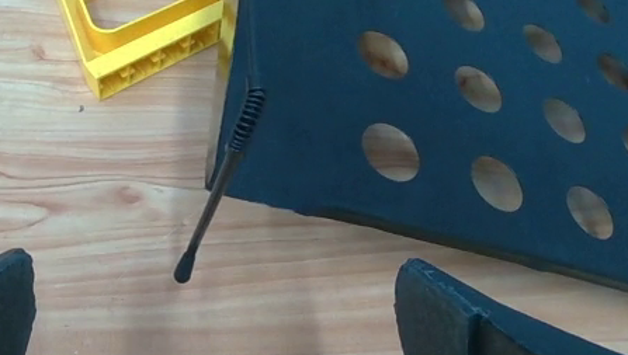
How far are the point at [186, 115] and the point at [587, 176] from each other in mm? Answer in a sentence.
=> It's about 164 millimeters.
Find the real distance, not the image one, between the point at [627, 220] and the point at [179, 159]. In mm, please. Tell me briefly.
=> Around 176 millimeters.
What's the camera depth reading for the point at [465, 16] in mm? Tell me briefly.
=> 265 millimeters.
